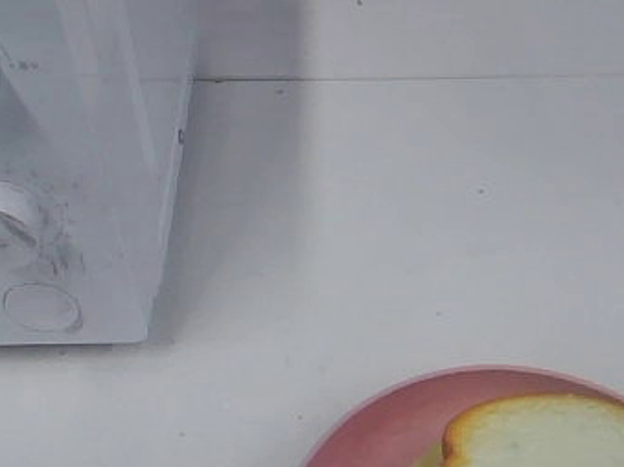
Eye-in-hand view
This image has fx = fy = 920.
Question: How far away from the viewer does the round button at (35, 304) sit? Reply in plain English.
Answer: The camera is separated from the round button at (35, 304) by 44.3cm.

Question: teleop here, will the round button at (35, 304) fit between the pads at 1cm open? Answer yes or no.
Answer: no

